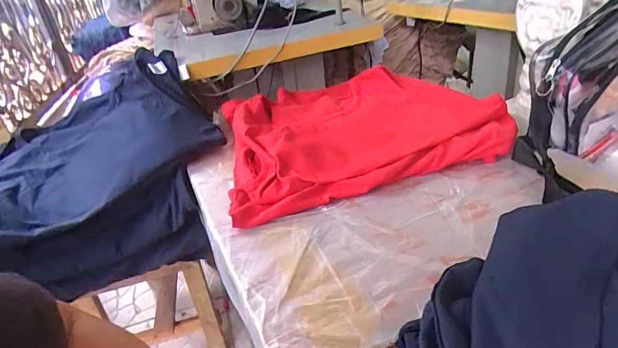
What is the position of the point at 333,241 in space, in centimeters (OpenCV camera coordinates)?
(3.0, 8.0, 48.2)

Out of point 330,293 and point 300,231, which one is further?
point 300,231

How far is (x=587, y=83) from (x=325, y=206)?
38.8 cm

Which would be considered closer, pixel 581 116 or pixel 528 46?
pixel 581 116

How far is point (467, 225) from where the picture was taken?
47.6 cm

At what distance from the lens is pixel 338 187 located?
563 mm

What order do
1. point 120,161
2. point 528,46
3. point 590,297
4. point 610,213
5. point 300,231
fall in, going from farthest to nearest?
point 120,161
point 528,46
point 300,231
point 610,213
point 590,297

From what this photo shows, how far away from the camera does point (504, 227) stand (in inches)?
13.98

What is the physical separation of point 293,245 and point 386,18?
0.988 m

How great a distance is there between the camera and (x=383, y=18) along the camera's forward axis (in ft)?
4.077

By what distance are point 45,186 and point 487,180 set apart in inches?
29.25

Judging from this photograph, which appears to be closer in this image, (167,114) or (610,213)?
(610,213)

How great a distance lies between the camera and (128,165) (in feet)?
2.369

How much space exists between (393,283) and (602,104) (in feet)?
1.342

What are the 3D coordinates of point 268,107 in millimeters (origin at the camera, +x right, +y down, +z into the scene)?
(-75, -123, 746)

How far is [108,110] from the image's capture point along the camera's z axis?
32.96 inches

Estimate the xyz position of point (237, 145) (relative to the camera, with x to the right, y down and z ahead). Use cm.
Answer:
(-11.8, -4.7, 66.5)

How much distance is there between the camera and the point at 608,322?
0.272 metres

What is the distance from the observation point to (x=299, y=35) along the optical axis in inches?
39.47

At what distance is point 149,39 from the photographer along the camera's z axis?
1.428m

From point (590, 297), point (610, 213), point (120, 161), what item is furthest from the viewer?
point (120, 161)

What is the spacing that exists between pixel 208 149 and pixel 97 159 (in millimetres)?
236

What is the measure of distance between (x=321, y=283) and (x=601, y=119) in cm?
47.0
